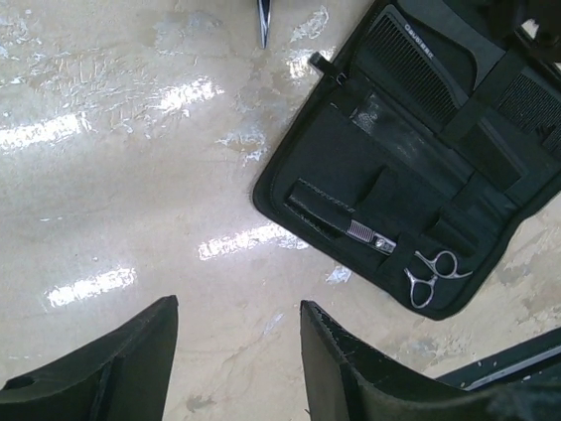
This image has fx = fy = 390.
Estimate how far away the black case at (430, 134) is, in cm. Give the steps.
True size ≈ 19.3 cm
Opposite edges: (345, 265), (493, 39)
Size in the image = √((493 - 345)² + (265 - 39)²) = 270 px
Depth = focal length × true size / size in the image = 390 × 19.3 / 270 = 27.9 cm
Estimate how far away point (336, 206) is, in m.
0.29
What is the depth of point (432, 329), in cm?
35.9
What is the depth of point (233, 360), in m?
0.32
